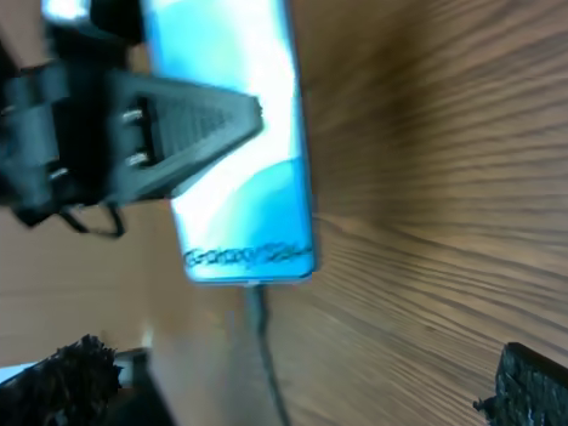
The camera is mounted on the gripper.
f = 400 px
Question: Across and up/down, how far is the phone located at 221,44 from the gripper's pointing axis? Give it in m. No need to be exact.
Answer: Go 0.04 meters left and 0.07 meters up.

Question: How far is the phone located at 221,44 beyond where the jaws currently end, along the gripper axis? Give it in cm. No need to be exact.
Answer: Approx. 12 centimeters.

